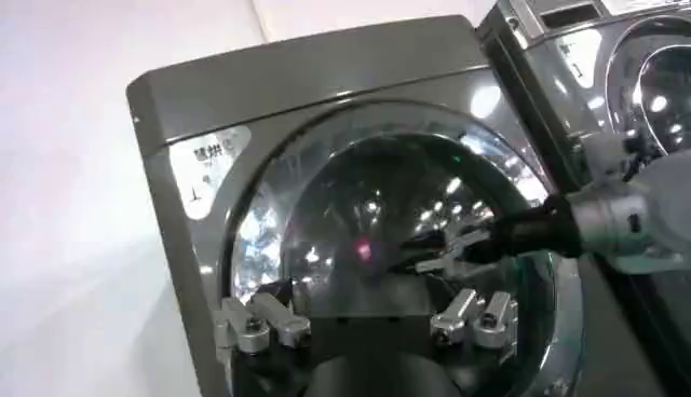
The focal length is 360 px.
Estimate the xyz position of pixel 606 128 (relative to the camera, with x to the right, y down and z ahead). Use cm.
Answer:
(52.5, -15.0, 71.5)

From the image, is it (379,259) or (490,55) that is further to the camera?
(490,55)

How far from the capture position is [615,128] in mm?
719

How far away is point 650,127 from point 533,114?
22.8cm

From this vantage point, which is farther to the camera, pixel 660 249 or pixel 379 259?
pixel 379 259

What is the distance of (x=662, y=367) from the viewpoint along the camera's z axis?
62.1cm

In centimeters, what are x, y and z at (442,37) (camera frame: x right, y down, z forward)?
(19.2, -33.4, 71.3)

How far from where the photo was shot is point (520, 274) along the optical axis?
0.56m

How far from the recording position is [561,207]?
1.212 ft

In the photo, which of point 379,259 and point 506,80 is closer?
point 379,259

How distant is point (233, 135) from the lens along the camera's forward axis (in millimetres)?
557

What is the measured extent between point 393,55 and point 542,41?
0.34 m

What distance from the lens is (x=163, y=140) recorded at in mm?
542

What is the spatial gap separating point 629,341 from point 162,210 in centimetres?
79.9

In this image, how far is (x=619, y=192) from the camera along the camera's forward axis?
1.143 ft

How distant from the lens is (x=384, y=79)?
641mm

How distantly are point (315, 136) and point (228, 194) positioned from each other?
0.16 meters

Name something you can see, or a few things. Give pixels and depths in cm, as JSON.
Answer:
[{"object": "door", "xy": [356, 204], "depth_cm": 57.2}]
